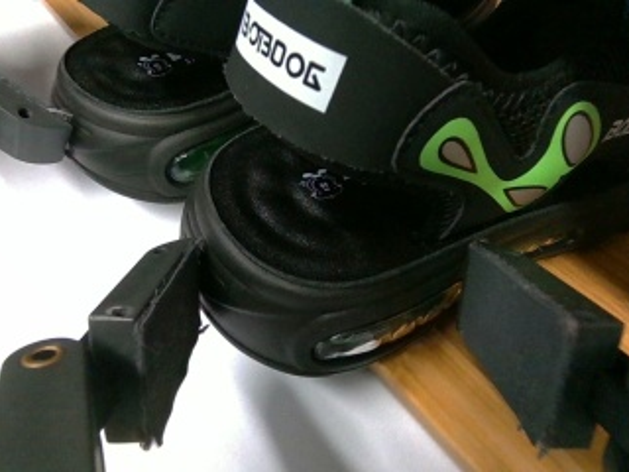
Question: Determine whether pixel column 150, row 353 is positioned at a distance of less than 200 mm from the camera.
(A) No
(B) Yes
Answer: (B) Yes

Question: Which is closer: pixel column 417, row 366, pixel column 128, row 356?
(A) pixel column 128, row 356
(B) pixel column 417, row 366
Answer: (A) pixel column 128, row 356

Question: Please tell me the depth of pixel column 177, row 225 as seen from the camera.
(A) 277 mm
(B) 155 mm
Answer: (B) 155 mm

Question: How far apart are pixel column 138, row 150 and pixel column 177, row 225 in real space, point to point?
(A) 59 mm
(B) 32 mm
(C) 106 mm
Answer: (B) 32 mm

